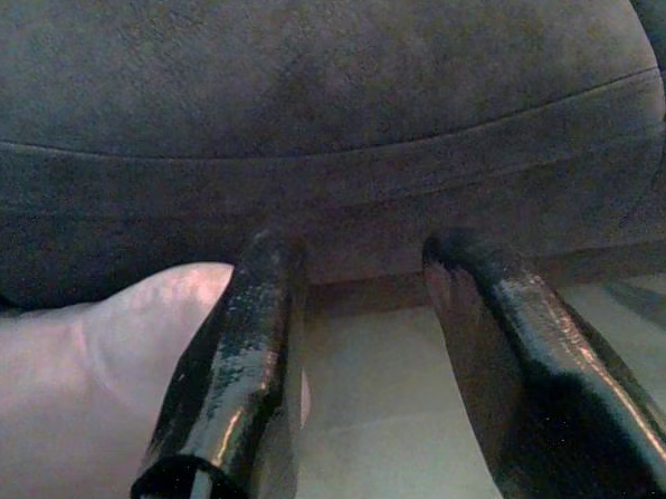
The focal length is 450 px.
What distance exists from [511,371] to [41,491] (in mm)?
328

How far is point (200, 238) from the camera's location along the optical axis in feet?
1.052

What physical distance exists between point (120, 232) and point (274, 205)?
107 millimetres

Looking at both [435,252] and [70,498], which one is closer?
[435,252]

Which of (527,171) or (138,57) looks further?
(527,171)

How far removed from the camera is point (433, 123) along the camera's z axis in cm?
29.9

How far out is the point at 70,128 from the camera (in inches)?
10.49

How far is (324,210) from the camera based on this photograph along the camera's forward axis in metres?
0.323

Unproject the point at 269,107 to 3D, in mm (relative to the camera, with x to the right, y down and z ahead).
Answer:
(-40, -89, 279)

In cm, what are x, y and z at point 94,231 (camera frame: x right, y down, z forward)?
(-16.2, -1.2, 29.9)

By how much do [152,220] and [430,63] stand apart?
0.701ft

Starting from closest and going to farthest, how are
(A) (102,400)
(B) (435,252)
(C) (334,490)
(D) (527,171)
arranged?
(B) (435,252)
(A) (102,400)
(D) (527,171)
(C) (334,490)

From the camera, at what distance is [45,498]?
0.919 ft

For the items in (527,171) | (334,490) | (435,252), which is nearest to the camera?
(435,252)

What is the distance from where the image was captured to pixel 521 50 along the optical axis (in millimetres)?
304

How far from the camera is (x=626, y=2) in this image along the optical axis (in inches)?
13.19

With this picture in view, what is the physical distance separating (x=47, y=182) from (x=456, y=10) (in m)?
0.290

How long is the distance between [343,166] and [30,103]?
0.195 meters

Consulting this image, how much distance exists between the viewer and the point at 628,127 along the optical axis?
0.326 metres

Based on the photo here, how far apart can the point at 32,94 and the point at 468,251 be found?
0.291 metres

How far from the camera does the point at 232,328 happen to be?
6.2 centimetres

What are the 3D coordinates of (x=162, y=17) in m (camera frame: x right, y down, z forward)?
(-0.109, -0.149, 0.283)

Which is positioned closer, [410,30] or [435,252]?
[435,252]
